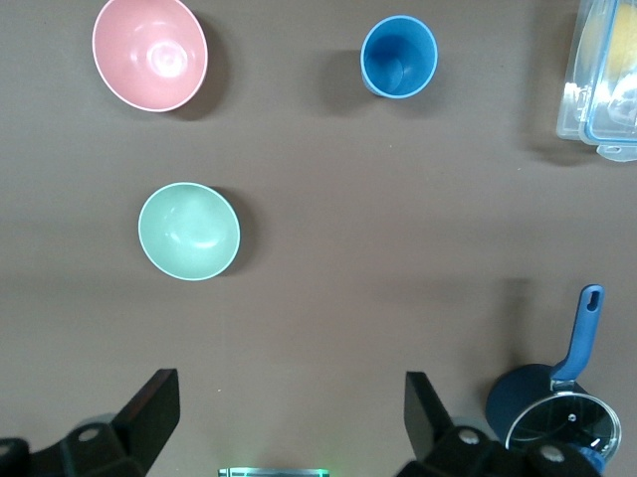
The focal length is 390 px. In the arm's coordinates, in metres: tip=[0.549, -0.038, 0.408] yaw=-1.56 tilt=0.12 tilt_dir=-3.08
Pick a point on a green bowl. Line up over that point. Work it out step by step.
Green bowl: at (189, 226)
Going straight down, the gripper lands at: (308, 225)
Error right in the picture ≈ -0.154 m
Error up in the picture ≈ 0.002 m
Picture right, in the arm's axes = (cos(yaw), sin(yaw)) = (cos(-1.56), sin(-1.56)) = (0.011, -1.000)
Picture up, in the arm's axes = (-sin(yaw), cos(yaw)) = (1.000, 0.011)
Move = error right × picture right + error up × picture up = -0.154 × (0.011, -1.000) + 0.002 × (1.000, 0.011) = (0.000, 0.154) m
New position = tip + move = (0.549, -0.038) + (0.000, 0.154) = (0.549, 0.116) m
Length of the move = √(0.000² + 0.154²) = 0.154 m
Lined up before the move (within 0.02 m)? 0.154 ≥ 0.02, so no
